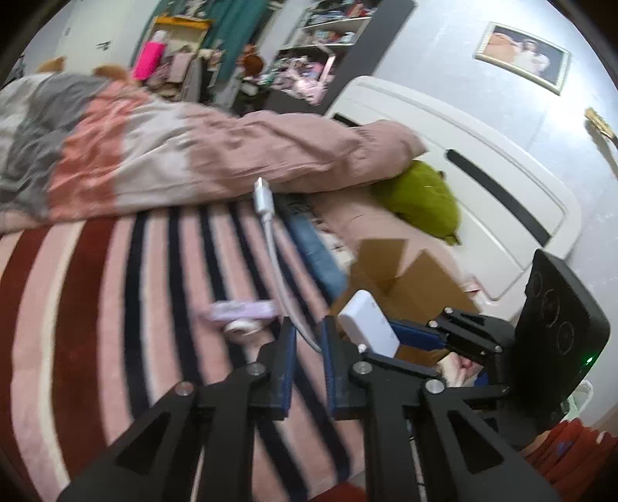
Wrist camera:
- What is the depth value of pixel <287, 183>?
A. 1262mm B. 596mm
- B
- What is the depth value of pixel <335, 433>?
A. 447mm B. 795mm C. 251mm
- C
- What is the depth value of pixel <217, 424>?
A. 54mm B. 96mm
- A
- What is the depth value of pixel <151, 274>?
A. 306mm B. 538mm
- A
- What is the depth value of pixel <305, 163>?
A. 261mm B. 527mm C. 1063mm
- B
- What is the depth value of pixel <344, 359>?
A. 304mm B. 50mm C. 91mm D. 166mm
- C
